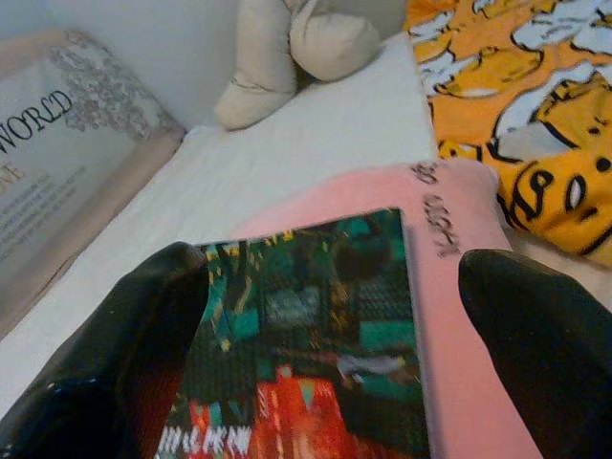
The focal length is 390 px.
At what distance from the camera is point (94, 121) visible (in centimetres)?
109.5

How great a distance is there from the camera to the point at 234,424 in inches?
6.09

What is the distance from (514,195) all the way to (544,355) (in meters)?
0.27

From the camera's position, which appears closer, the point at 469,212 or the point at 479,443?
the point at 479,443

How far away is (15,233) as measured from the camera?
828mm

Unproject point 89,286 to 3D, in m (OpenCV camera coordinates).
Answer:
(-0.390, 0.108, 0.707)

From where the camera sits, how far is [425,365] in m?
0.15

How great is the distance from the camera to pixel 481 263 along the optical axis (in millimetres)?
94

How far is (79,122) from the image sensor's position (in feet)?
3.47

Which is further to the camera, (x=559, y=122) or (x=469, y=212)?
(x=559, y=122)

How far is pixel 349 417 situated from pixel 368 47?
0.93 m

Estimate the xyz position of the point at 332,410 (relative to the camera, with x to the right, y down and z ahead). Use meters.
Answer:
(0.010, 0.069, 0.146)

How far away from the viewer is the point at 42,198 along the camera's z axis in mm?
898

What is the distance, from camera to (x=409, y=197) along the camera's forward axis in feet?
0.78

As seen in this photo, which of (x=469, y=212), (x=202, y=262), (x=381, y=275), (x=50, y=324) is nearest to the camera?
(x=202, y=262)

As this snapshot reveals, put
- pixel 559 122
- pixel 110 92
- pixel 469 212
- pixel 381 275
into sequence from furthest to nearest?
pixel 110 92, pixel 559 122, pixel 469 212, pixel 381 275

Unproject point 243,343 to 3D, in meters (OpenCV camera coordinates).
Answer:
(-0.028, 0.054, 0.179)

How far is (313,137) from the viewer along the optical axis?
0.74 metres

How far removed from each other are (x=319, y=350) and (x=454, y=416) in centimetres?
5.6

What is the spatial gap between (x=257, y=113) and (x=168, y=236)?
45.4 centimetres

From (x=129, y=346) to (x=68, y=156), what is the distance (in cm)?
110.7

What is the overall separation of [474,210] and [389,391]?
132 millimetres
